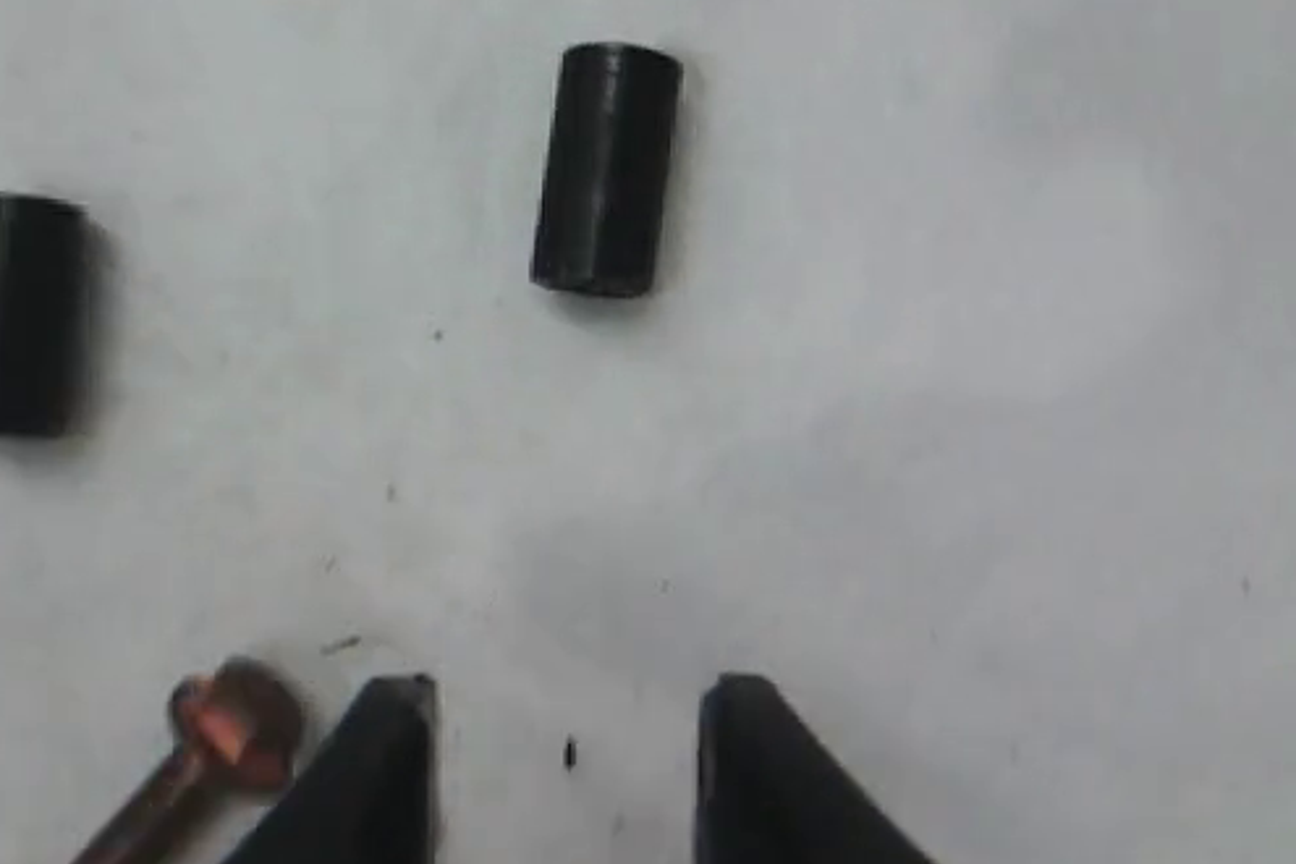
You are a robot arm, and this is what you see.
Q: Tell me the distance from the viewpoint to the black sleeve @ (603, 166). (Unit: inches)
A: I'd estimate 7.3 inches.
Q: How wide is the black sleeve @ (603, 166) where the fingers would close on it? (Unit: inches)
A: That'd be about 0.7 inches.
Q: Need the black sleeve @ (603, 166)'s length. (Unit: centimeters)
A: It comes to about 3.7 centimeters.
